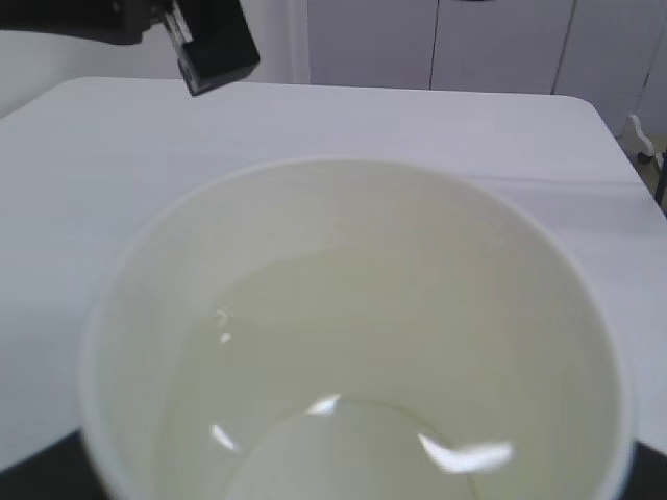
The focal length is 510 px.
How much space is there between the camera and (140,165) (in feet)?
1.52

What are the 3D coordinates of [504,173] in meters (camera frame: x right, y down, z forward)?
(0.148, -0.052, 0.445)

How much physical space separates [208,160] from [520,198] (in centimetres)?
27.2

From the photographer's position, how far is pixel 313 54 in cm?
170.5

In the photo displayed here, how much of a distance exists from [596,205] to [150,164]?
37.7 centimetres

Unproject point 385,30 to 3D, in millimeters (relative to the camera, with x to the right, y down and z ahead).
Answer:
(164, -646, 1645)

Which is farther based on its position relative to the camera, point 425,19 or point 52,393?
point 425,19

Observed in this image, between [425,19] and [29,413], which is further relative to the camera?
[425,19]

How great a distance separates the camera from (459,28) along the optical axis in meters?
1.63

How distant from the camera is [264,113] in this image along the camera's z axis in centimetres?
55.8

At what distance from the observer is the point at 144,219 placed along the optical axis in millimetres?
390

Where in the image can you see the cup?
[353, 207]

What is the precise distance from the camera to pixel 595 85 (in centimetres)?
174.7

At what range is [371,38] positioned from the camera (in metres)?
1.66

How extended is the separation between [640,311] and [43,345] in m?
0.34

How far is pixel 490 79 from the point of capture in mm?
1722

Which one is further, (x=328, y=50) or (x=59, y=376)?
(x=328, y=50)

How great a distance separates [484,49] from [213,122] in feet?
4.48

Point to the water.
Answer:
(313, 355)
